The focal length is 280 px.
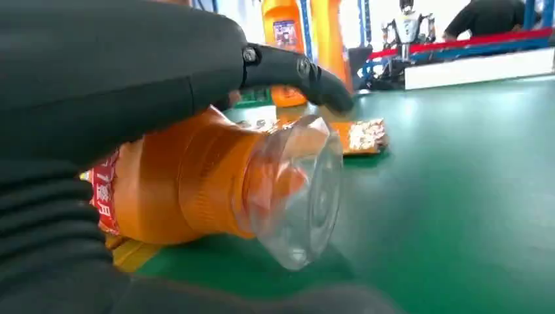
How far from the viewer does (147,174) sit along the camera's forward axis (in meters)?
0.137

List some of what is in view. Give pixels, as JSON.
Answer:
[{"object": "clear cap", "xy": [304, 190]}]

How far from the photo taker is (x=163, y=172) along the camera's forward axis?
0.450ft
